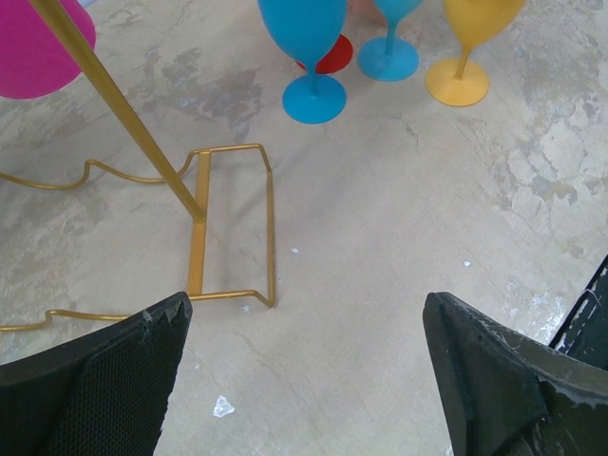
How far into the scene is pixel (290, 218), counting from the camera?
Approx. 16.3 in.

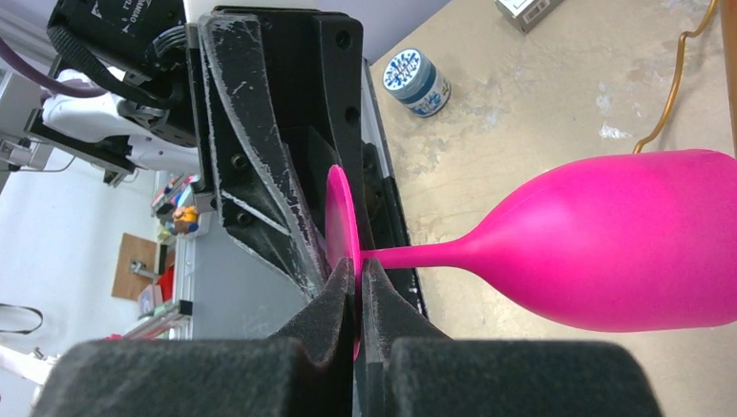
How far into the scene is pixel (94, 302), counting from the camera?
Approx. 90.6 in.

